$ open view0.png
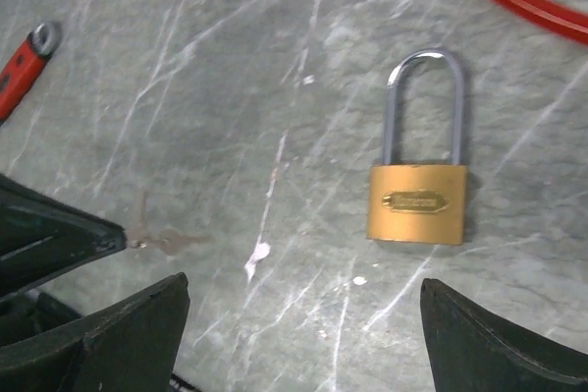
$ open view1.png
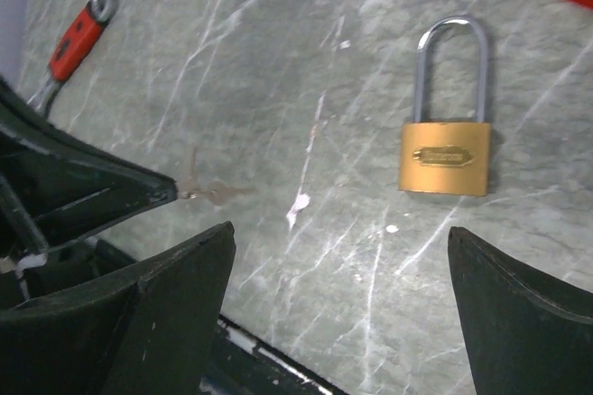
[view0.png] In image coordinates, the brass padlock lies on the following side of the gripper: right.
